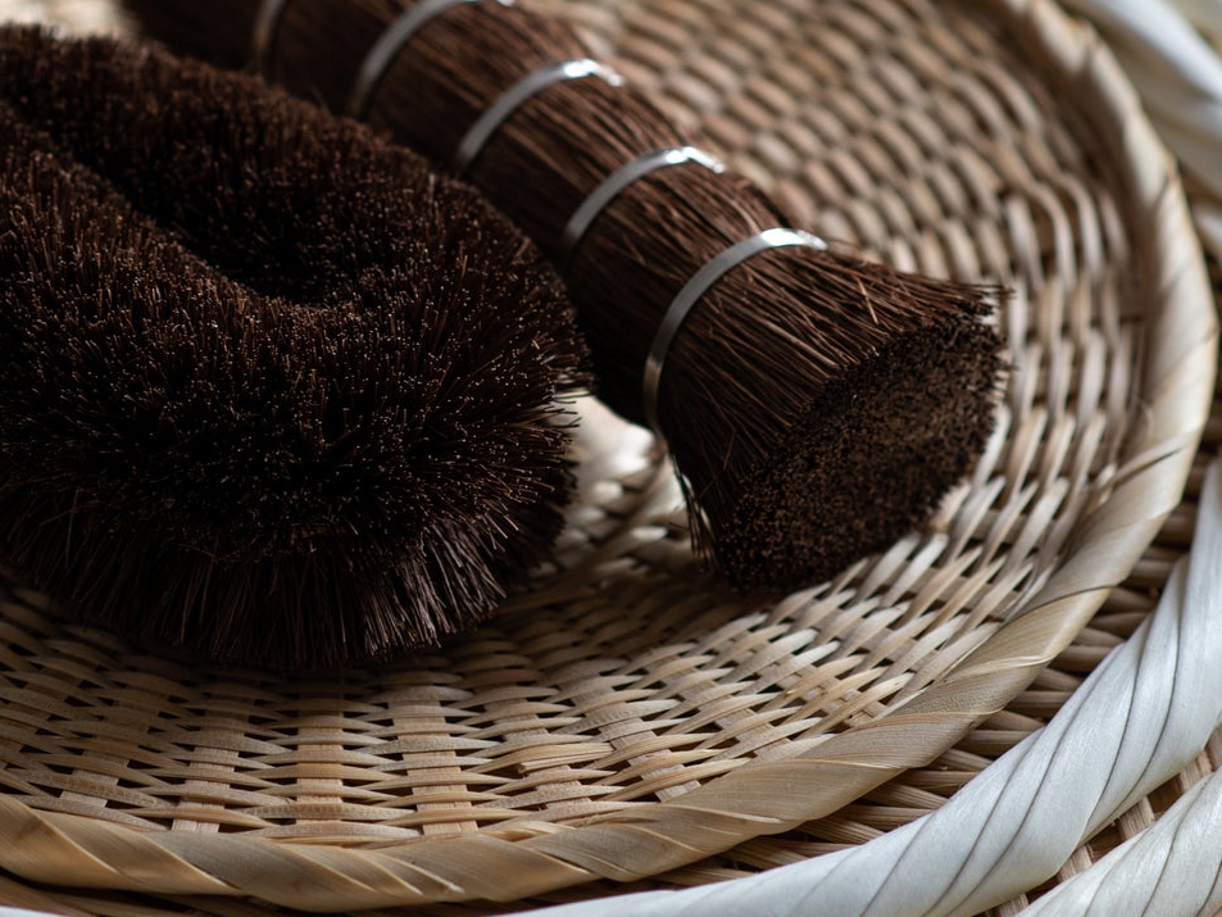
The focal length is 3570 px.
Input: Q: distance between the palm fiber brush at column 159, row 323 and the silver wire wrap at column 695, row 295?
A. 143 mm B. 69 mm
Output: B
